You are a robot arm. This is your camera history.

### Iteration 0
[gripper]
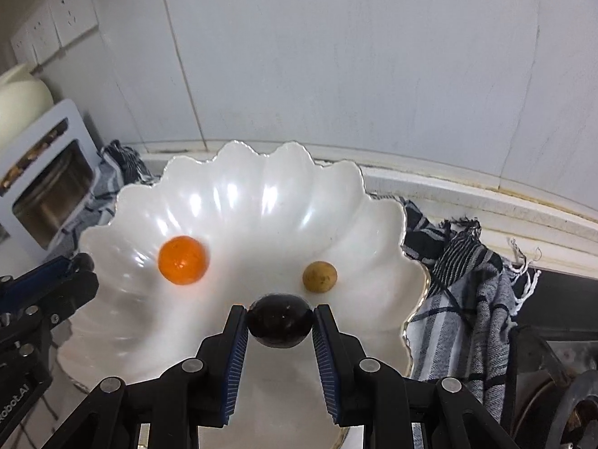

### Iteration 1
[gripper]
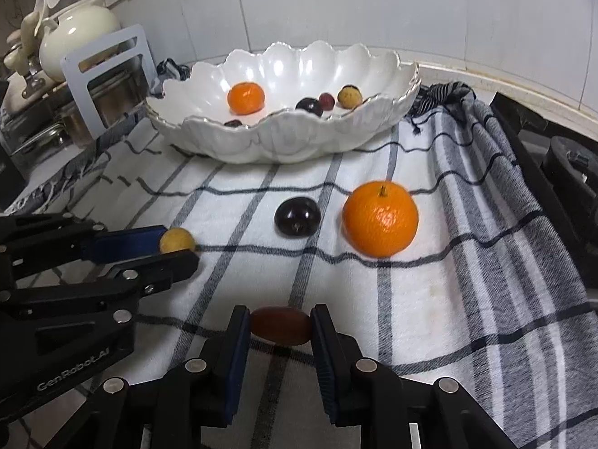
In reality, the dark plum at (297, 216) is 2.9 cm wide.
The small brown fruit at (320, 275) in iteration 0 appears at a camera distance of 21.2 cm.
